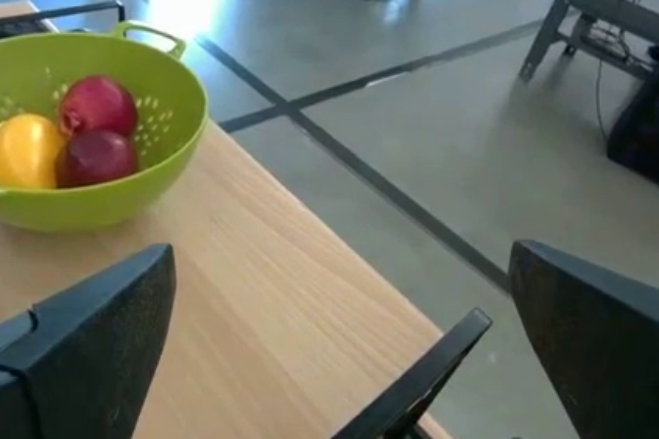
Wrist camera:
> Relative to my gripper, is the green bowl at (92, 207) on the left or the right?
Left, I think.
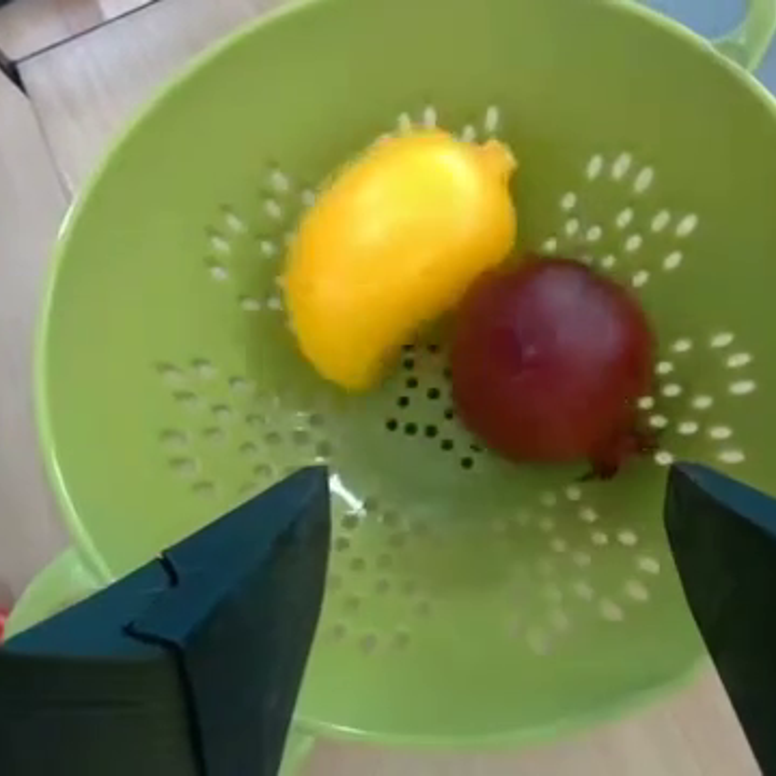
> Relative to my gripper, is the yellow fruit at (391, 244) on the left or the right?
Left, I think.
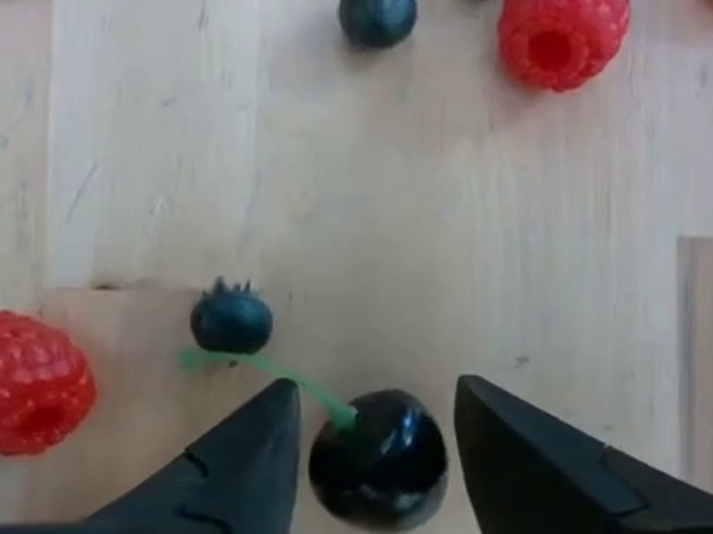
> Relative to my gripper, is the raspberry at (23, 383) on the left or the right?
Left, I think.
